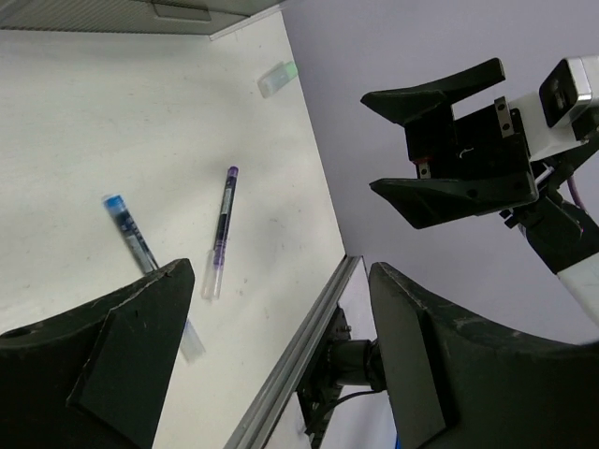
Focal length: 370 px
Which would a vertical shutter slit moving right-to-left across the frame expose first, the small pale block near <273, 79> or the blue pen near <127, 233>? the small pale block
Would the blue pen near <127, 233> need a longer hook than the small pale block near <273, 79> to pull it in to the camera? no
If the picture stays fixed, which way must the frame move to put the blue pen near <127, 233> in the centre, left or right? left
